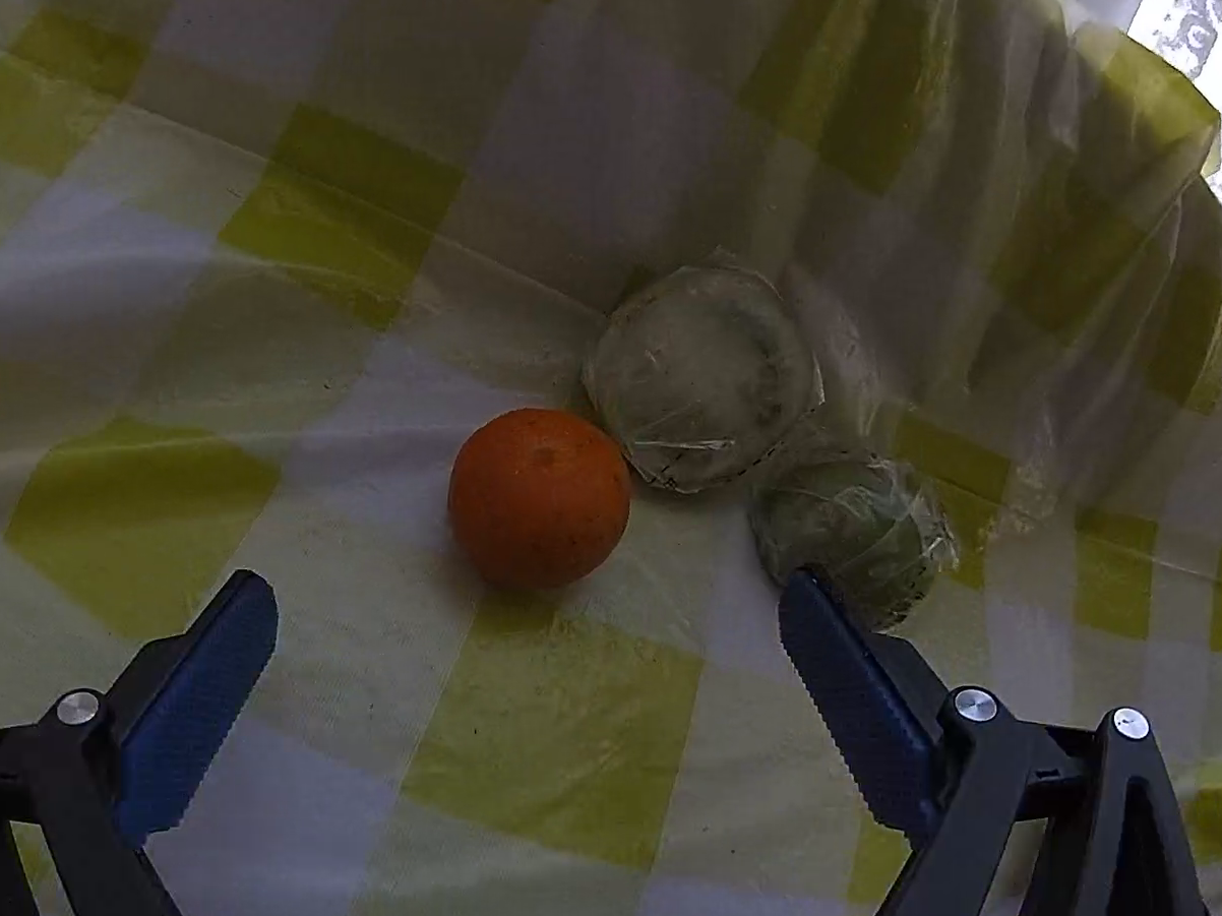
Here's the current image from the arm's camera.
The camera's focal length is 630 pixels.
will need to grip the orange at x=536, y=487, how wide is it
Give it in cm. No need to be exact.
Something like 4 cm.
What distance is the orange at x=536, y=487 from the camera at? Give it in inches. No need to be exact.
I'd say 5 in.
